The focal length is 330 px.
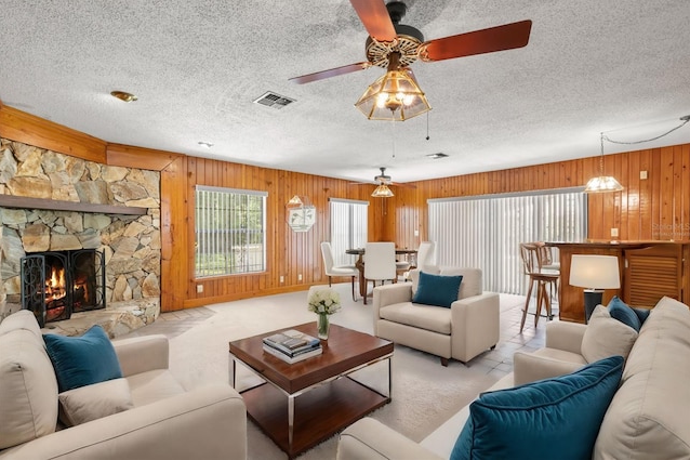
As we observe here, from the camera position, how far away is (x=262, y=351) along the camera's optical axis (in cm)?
227

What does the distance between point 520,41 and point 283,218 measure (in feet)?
17.9

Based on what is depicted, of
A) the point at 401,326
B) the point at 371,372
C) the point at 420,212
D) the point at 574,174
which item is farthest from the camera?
the point at 420,212

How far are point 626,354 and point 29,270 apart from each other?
496 centimetres

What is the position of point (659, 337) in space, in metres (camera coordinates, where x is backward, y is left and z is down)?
(-1.31, -1.24, 0.42)

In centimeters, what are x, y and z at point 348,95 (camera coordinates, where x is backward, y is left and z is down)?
(-296, -3, -120)

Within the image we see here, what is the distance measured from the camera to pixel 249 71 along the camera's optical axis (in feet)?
8.23

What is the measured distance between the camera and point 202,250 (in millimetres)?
5559

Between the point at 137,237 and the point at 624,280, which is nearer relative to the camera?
the point at 624,280

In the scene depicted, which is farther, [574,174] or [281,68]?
[574,174]

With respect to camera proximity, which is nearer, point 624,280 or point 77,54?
point 77,54

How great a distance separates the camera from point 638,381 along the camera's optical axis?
97 centimetres

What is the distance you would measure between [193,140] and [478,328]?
13.3 feet

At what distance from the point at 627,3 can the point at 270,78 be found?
2.26 m

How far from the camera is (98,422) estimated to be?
1.14 metres

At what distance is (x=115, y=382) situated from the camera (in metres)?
1.44

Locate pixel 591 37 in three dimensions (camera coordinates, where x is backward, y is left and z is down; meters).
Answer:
(-2.06, -1.54, -1.20)

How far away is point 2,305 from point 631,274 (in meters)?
6.33

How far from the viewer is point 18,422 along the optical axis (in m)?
1.05

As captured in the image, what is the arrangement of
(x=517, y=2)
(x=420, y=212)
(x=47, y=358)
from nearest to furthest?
(x=47, y=358), (x=517, y=2), (x=420, y=212)

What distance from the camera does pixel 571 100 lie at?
3.05 m

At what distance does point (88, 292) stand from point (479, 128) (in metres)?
5.24

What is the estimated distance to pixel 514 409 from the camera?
0.85 meters
